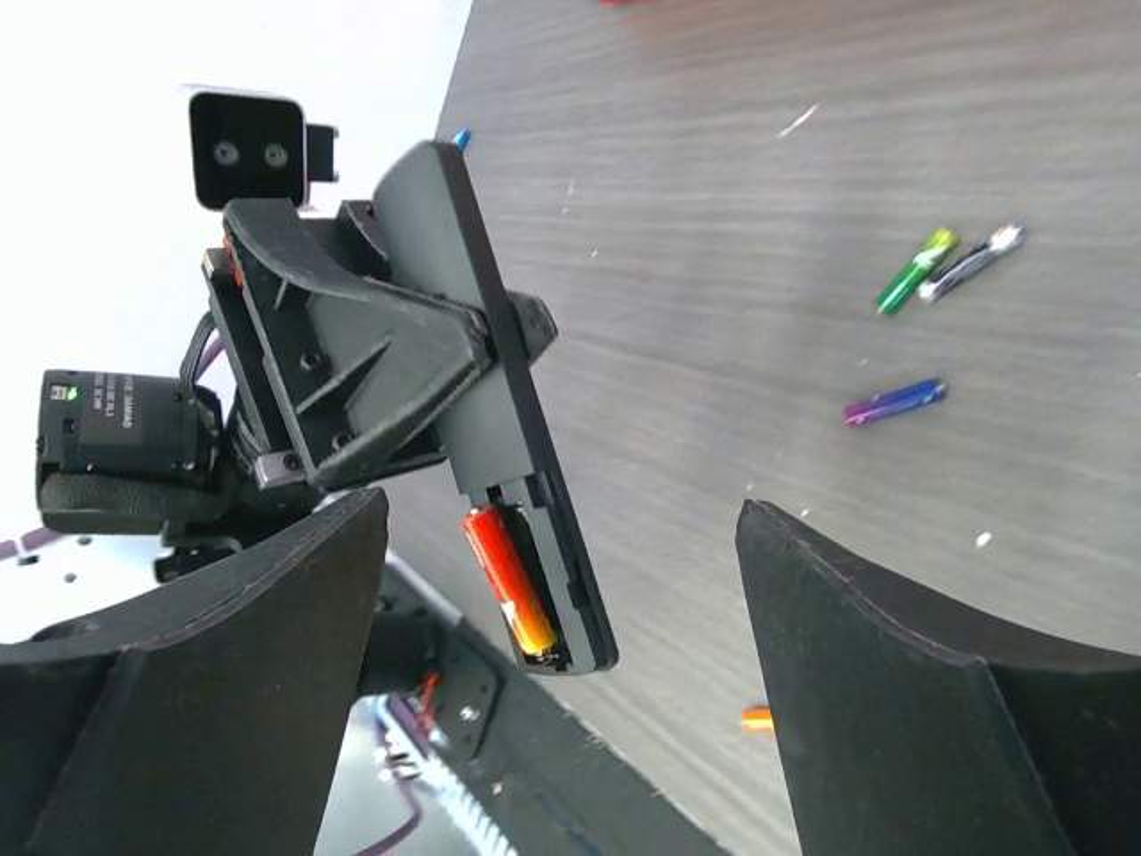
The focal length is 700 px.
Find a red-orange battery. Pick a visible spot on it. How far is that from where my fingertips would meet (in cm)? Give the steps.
Where the fingertips would meet: at (560, 512), depth ≈ 14.9 cm
Red-orange battery: at (489, 535), depth ≈ 19.1 cm
Forward = object depth - fingertip depth = 19.1 - 14.9 = 4.2 cm
Right of the fingertips ≈ -2.0 cm
Down from the fingertips ≈ 1.2 cm
Straight-line distance = √(forward² + right² + down²) = √(4.2² + (-2.0)² + 1.2²) = 4.8 cm
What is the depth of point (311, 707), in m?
0.109
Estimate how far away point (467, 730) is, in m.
0.491
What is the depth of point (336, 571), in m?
0.119
